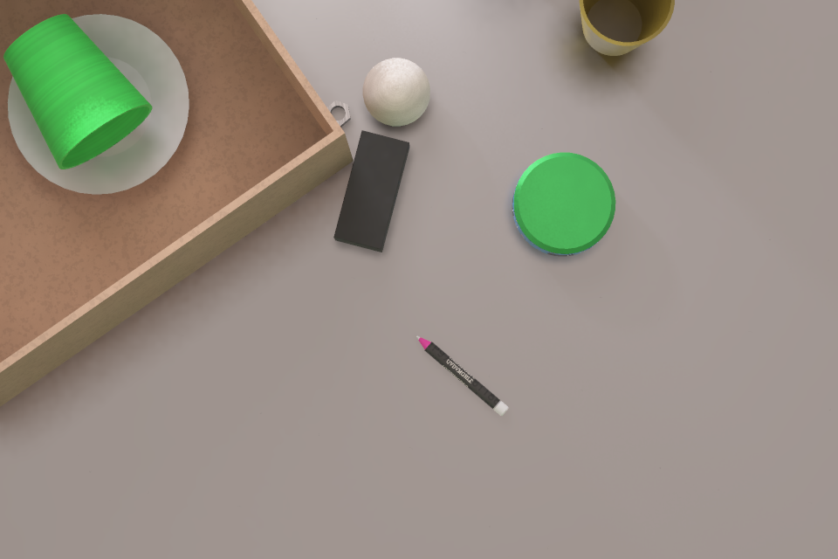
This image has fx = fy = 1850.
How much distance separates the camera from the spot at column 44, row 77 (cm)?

149

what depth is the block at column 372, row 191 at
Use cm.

154

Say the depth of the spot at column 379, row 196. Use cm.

154

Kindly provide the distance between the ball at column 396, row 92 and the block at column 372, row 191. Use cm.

9

